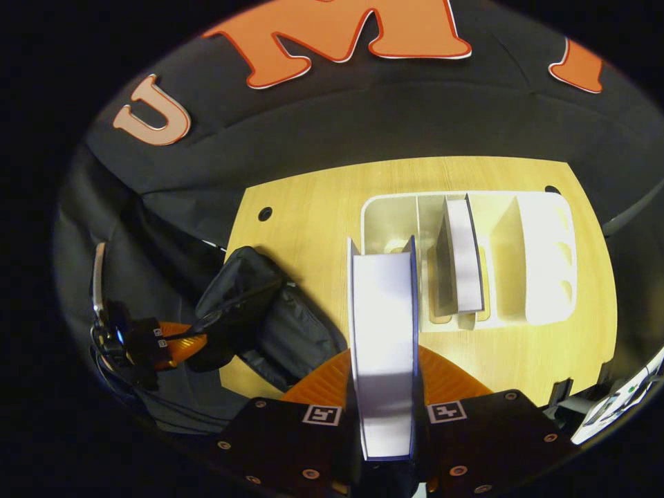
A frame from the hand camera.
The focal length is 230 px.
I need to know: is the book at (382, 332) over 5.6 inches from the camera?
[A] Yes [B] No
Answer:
B
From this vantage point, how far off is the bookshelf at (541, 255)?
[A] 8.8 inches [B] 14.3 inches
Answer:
A
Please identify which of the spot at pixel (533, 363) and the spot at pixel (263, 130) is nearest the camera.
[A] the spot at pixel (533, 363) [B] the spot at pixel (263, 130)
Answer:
A
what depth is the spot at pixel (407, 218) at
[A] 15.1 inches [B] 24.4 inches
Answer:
A
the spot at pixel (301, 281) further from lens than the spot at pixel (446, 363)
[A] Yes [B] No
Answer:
A
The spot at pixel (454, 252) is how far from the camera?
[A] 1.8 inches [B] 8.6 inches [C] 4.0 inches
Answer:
B
